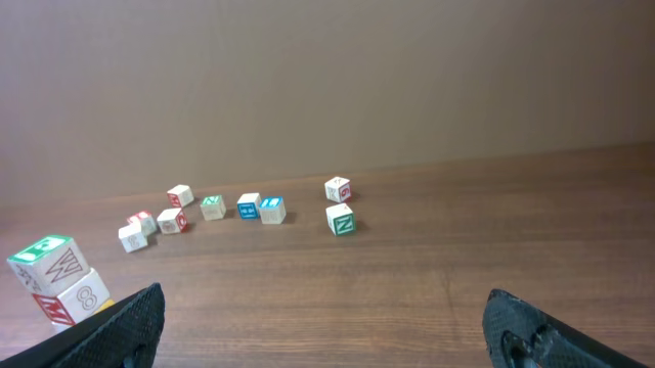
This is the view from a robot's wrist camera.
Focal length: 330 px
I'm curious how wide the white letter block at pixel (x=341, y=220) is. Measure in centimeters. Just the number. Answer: 3.5
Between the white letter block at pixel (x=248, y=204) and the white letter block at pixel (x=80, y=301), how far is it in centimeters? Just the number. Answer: 29.4
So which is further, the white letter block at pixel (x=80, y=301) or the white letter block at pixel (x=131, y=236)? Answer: white letter block at pixel (x=131, y=236)
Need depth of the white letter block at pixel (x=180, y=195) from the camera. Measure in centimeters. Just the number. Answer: 60.5
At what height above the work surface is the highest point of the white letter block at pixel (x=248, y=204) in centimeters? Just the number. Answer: 3.0
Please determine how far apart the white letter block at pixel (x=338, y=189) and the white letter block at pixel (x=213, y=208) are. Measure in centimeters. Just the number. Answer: 20.6
